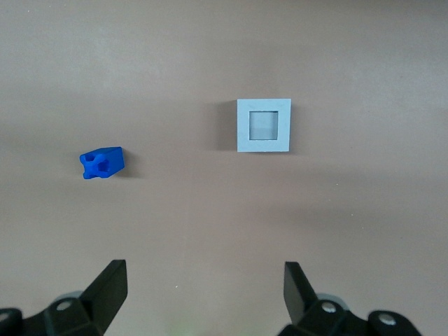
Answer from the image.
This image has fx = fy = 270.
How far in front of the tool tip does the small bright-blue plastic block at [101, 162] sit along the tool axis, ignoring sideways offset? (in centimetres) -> Approximately 33.6 cm.
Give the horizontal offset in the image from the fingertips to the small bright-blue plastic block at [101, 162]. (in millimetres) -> Just about 219 mm to the left.
